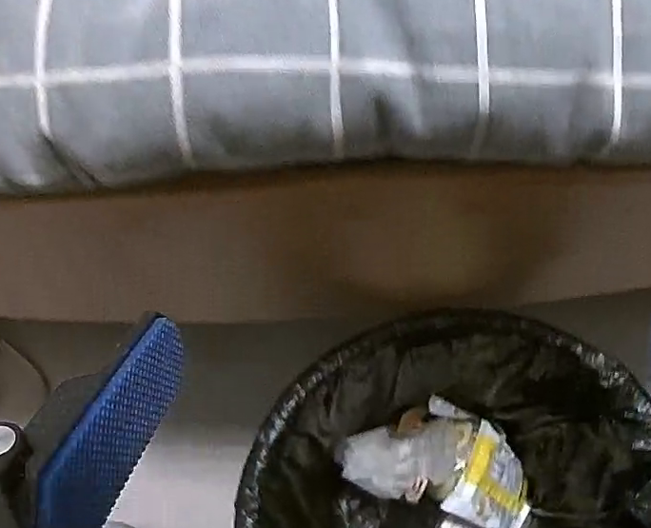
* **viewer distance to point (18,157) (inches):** 7.3
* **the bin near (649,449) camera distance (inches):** 13.1
